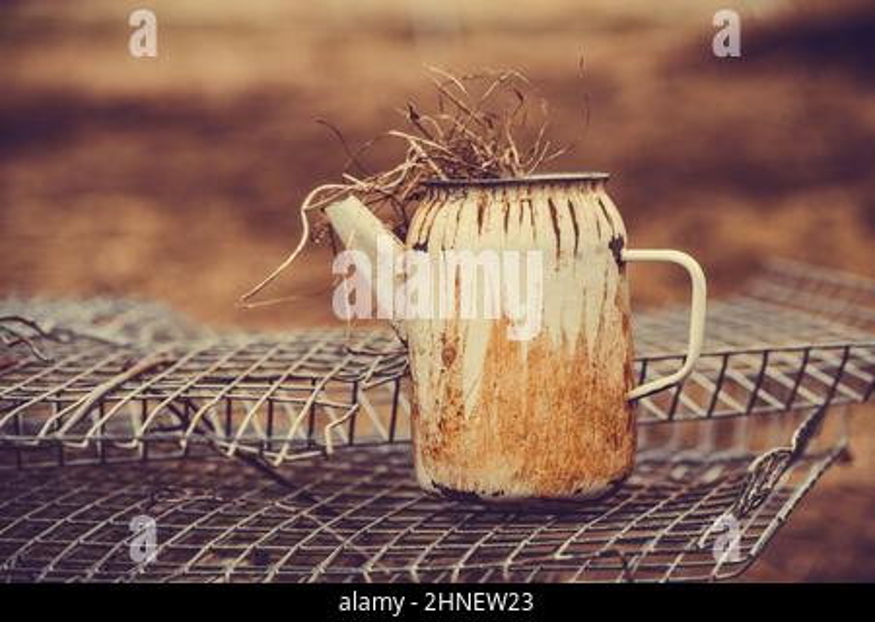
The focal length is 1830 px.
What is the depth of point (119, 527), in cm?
105.6
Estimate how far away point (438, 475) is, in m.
0.976
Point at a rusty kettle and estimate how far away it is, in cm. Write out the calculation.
Location: (545, 372)
Opposite edges: (494, 181), (553, 496)
Size in the image = √((553 - 494)² + (496 - 181)²) = 320 px
Actual size ≈ 16.6 cm
Depth = focal length · actual size / size in the image = 1830 · 16.6 / 320 = 94.9 cm
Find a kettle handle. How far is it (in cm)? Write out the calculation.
Location: (693, 315)
Opposite edges: (671, 385), (679, 251)
Size in the image = √((679 - 671)² + (385 - 251)²) = 134 px
Actual size ≈ 7.0 cm
Depth = focal length · actual size / size in the image = 1830 · 7.0 / 134 = 95.6 cm
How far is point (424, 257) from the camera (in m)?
0.952
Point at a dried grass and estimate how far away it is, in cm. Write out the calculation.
Location: (436, 150)
Opposite edges: (242, 298), (533, 96)
Size in the image = √((533 - 242)² + (298 - 96)²) = 354 px
Actual size ≈ 19.6 cm
Depth = focal length · actual size / size in the image = 1830 · 19.6 / 354 = 101.3 cm
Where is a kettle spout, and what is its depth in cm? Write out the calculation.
Location: (374, 249)
Opposite edges: (345, 199), (405, 339)
Size in the image = √((405 - 345)² + (339 - 199)²) = 152 px
Actual size ≈ 8.2 cm
Depth = focal length · actual size / size in the image = 1830 · 8.2 / 152 = 98.7 cm
